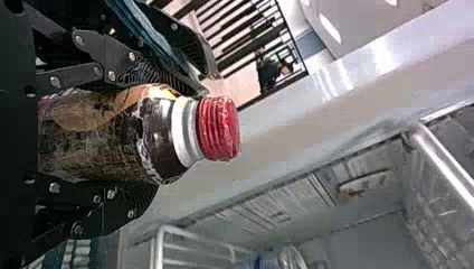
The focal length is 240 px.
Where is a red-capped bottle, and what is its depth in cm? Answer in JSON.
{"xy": [133, 135], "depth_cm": 12.8}
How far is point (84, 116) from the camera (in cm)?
14.1
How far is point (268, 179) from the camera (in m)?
0.27
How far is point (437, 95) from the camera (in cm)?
20.6
